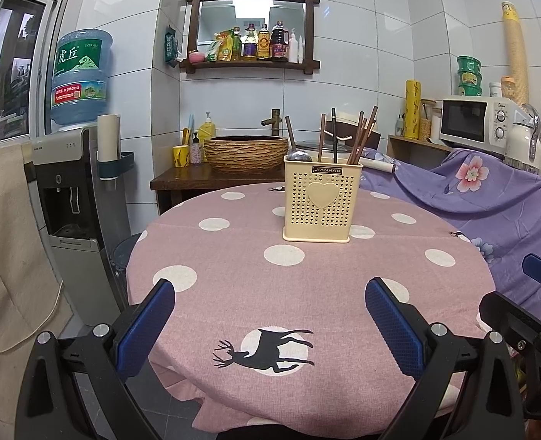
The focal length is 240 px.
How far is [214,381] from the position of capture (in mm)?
186

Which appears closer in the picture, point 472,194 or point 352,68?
point 472,194

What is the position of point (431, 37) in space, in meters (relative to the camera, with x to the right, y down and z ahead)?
(1.003, -1.109, 0.870)

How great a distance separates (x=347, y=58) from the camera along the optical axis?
112.3 centimetres

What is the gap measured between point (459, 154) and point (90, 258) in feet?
5.17

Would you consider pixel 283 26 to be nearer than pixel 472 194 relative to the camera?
No

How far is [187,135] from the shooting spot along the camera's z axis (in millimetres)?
1178

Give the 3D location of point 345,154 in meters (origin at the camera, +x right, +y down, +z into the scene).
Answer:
(0.309, -0.265, 0.912)

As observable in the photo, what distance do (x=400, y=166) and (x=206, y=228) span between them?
859 millimetres

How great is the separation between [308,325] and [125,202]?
1.02 m

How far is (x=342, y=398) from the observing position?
0.552 ft

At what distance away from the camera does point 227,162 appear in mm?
928

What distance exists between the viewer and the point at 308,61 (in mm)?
1081

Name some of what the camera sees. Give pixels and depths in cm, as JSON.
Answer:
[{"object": "chopsticks", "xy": [362, 135], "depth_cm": 42.8}, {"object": "metal spoon", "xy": [299, 156], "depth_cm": 40.4}, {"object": "cream utensil holder", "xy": [321, 198], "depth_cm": 42.0}, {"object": "round table", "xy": [231, 270], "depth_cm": 36.5}]

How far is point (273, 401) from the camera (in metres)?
0.17

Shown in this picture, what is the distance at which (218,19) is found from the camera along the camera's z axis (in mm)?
989

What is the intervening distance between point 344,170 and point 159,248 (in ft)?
1.21

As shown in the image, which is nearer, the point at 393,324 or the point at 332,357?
the point at 393,324
